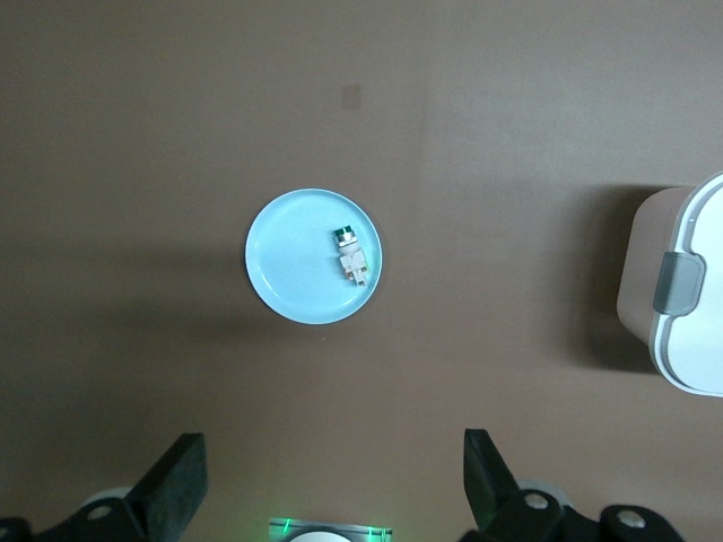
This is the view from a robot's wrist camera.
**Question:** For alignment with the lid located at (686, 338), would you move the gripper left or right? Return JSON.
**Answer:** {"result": "right"}

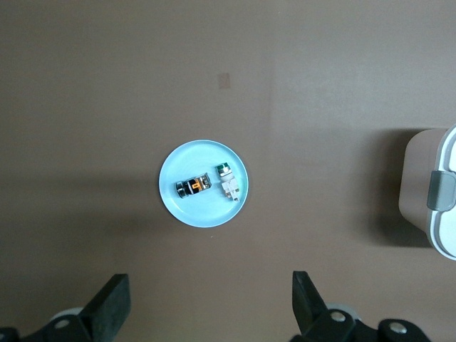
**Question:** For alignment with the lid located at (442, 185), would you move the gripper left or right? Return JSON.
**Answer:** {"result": "right"}

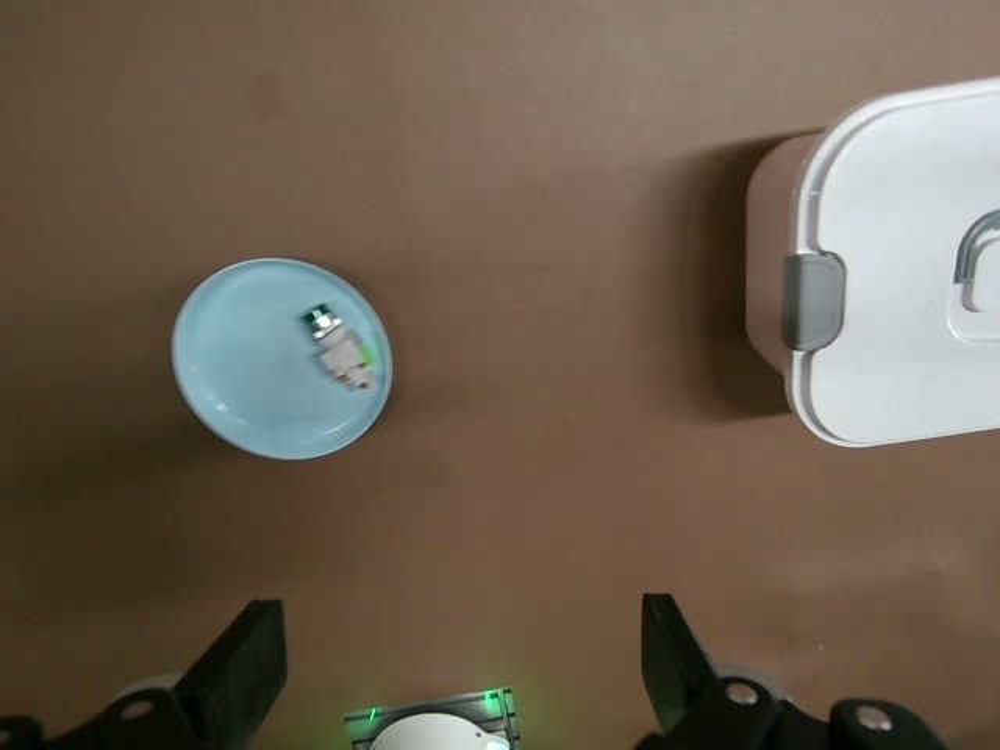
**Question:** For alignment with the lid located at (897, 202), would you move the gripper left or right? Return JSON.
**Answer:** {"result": "right"}

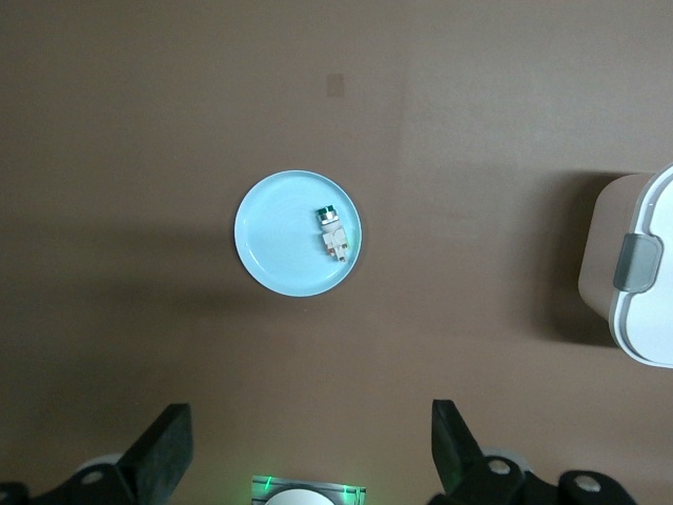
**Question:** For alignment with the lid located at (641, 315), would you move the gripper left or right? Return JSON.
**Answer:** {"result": "right"}

